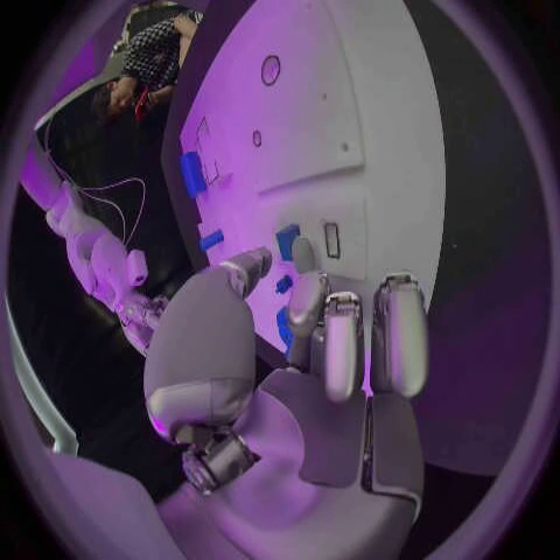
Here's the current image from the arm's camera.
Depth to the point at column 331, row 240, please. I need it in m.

approx. 0.119 meters

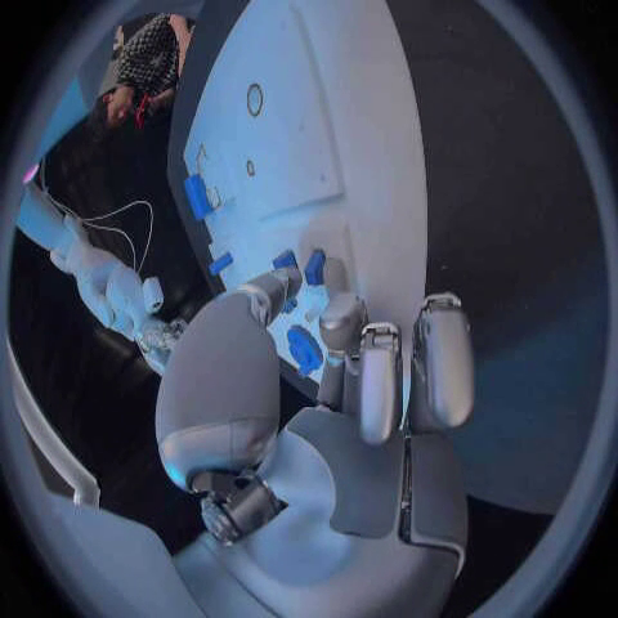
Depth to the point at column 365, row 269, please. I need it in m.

approx. 0.122 meters

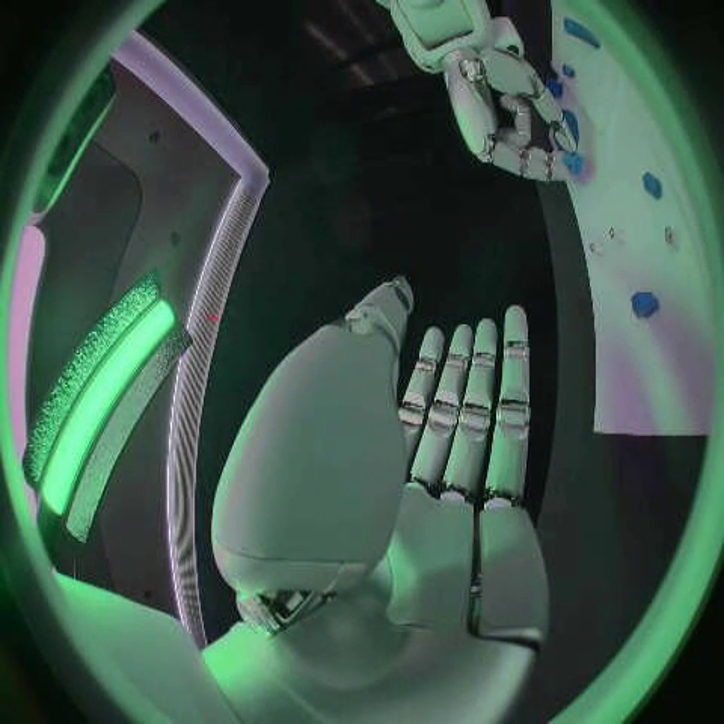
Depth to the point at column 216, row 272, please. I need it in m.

approx. 1.184 meters

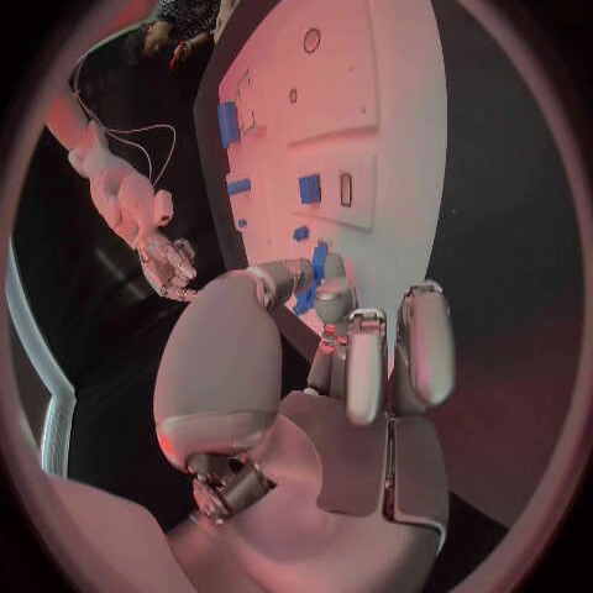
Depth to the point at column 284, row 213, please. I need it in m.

approx. 0.223 meters

